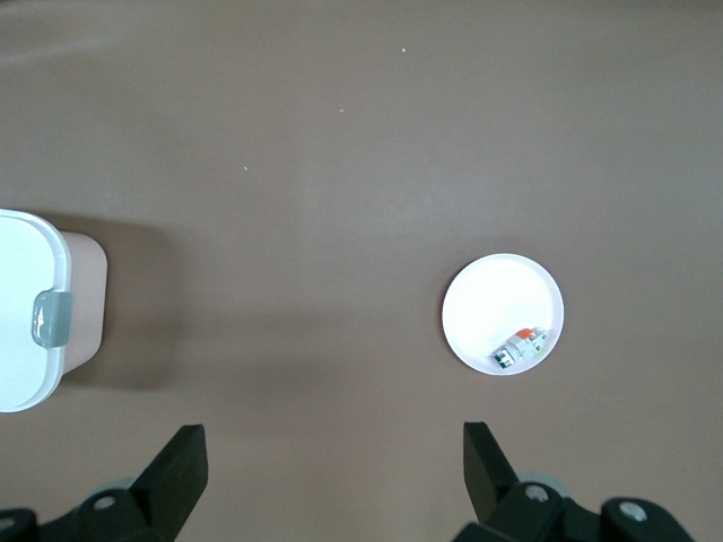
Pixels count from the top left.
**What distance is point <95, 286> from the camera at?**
24.1 in

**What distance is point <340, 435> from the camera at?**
26.7 in

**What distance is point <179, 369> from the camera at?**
26.3 in

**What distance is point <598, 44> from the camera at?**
25.6 in

